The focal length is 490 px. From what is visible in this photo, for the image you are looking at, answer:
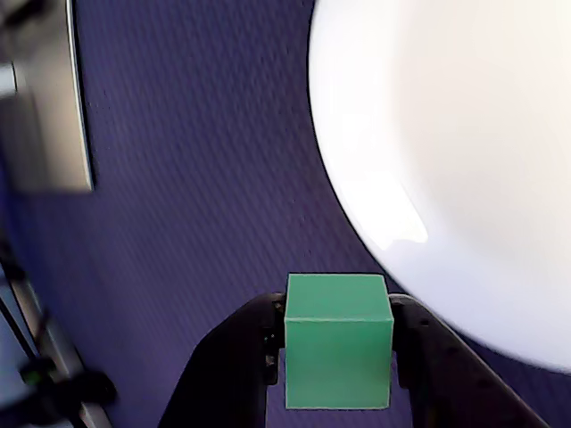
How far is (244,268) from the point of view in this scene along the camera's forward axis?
28.4cm

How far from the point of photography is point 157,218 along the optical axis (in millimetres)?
318

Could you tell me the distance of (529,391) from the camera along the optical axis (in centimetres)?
22.5

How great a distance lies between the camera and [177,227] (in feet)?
1.011

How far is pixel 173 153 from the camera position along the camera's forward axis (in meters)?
0.291

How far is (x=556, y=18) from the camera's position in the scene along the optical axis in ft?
0.532

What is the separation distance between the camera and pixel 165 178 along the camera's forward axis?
302mm

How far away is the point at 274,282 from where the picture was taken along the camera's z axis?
0.895 ft

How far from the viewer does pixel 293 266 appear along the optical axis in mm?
261
